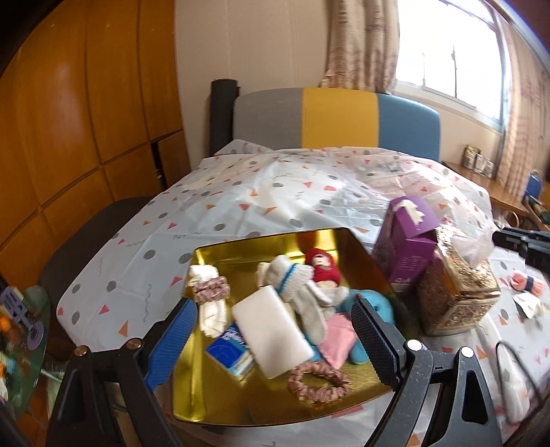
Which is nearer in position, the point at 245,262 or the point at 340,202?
the point at 245,262

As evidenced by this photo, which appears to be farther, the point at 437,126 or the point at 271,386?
the point at 437,126

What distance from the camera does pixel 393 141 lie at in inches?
33.12

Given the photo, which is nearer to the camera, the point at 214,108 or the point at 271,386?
the point at 271,386

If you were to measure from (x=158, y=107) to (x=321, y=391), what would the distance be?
150.6 cm

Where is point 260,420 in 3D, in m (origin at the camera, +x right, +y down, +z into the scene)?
(-0.014, 0.201, 0.172)

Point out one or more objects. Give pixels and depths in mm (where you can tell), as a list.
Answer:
- gold tray (213, 395): 196 mm
- red-hatted doll (323, 266): 304 mm
- white sponge (272, 334): 210 mm
- blue plush (378, 306)
- pink cloth (339, 340): 221 mm
- glittery gold box (457, 292)

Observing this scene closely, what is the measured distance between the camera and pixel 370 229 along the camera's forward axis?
0.455m

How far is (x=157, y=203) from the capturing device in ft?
2.137

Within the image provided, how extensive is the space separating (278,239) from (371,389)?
0.278 meters

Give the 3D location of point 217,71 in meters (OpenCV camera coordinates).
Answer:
(-0.370, -1.122, 1.033)

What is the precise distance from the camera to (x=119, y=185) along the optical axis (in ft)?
2.806

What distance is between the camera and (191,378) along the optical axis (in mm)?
212

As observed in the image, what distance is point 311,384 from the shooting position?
8.00 inches

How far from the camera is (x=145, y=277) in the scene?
0.369m

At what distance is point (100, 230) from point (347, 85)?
136.5cm

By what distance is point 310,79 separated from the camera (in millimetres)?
980

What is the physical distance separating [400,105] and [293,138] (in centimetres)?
60.6
